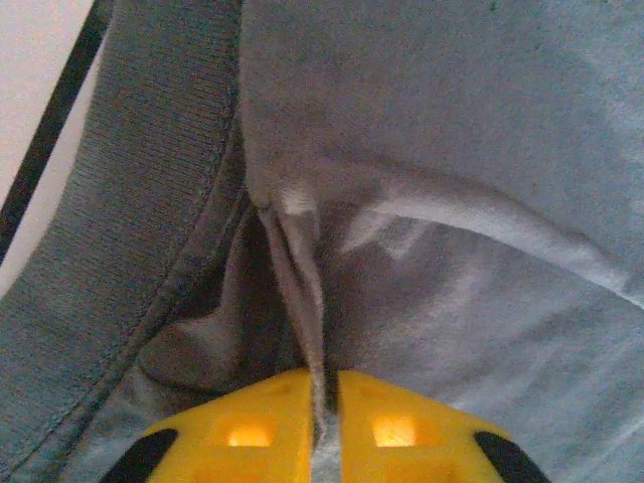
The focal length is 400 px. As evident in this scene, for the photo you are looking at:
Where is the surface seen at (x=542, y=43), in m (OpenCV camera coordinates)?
(0.055, -0.050, 0.098)

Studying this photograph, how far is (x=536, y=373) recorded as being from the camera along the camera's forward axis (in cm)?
12.6

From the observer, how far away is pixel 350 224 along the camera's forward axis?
0.296 feet

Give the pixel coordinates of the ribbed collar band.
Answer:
(121,221)

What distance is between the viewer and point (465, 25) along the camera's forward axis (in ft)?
0.296

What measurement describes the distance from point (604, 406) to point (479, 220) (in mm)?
96

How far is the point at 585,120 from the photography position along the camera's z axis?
108mm

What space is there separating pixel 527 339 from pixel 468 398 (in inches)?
1.02

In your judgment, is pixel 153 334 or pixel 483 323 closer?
pixel 153 334

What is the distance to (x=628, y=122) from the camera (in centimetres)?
11.2

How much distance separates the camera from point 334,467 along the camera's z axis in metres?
0.102

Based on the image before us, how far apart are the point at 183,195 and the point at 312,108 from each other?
0.032 metres

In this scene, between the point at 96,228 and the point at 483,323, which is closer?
the point at 96,228

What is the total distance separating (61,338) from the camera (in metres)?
0.083

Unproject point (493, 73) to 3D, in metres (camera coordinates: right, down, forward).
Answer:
(0.042, -0.041, 0.095)

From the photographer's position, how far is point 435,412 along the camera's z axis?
0.070m

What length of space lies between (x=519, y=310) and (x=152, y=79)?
0.111 metres

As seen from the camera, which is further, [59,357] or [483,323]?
[483,323]
